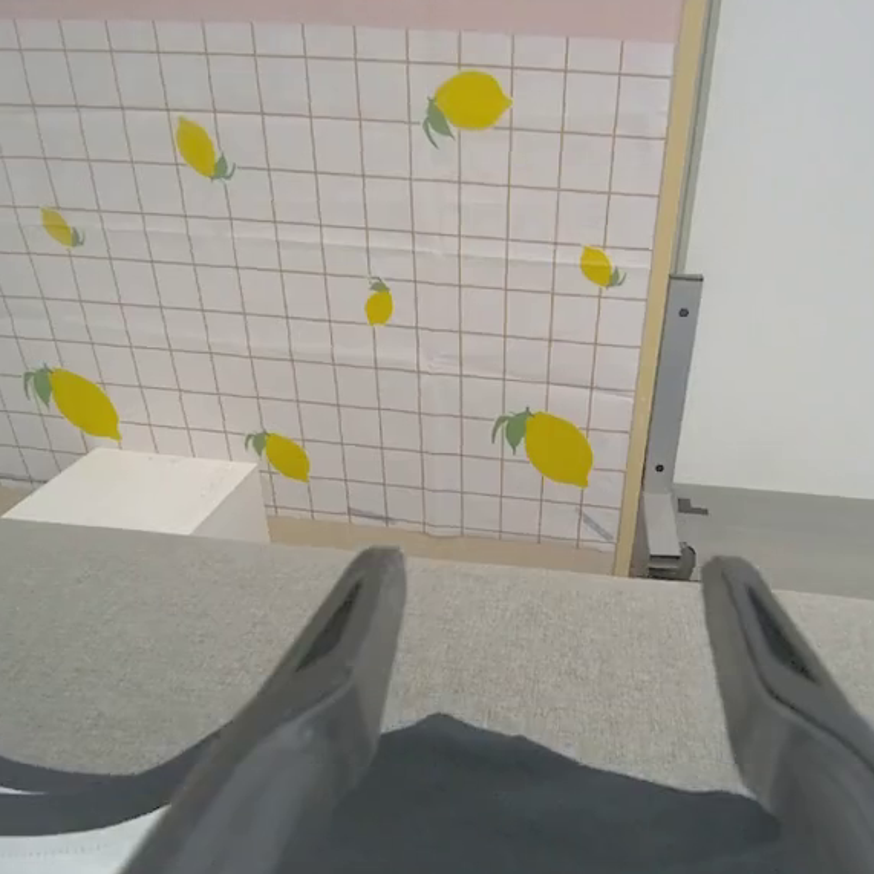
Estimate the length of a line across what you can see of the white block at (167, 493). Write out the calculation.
Real size: about 25.2 cm
Endpoints: (46, 482), (261, 502)
Size in pixels = sqrt((261 - 46)^2 + (502 - 482)^2) = 216 px
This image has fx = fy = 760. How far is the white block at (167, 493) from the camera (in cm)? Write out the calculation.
Distance = focal length * real size / size in pixels = 760 * 25.2 / 216 = 88.7 cm
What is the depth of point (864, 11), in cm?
76.7
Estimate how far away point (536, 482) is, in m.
0.91
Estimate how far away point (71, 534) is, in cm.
41.5
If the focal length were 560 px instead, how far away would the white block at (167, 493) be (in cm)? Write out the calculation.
Distance = focal length * real size / size in pixels = 560 * 25.2 / 216 = 65.3 cm
